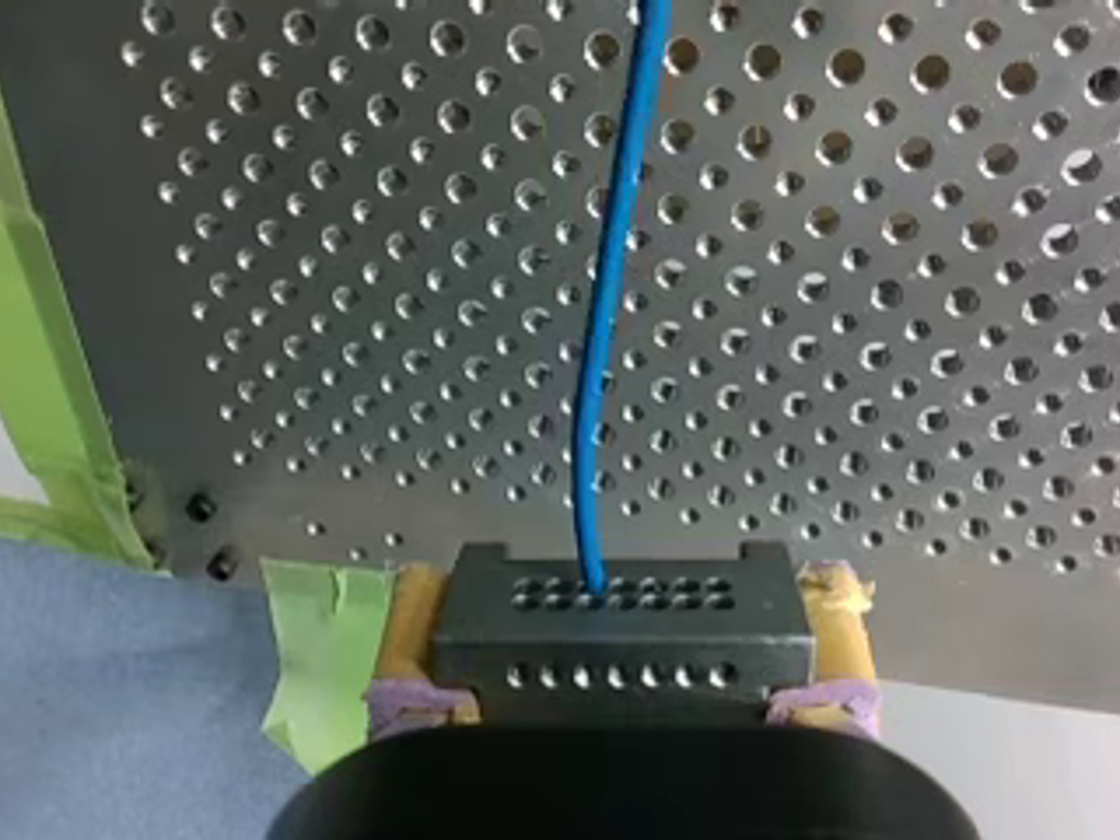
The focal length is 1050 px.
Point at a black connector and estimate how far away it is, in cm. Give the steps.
Location: (621, 621)
Edges: (435, 633), (810, 633)
Span in pixels = 810 - 435 = 375 px
Physical span ≈ 3.9 cm
Distance = focal length * physical span / span in pixels = 1050 * 3.9 / 375 = 10.9 cm
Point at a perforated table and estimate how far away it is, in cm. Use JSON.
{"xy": [1002, 351], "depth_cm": 29.6}
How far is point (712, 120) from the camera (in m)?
0.271
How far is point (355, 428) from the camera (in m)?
0.357
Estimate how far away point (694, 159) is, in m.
0.278
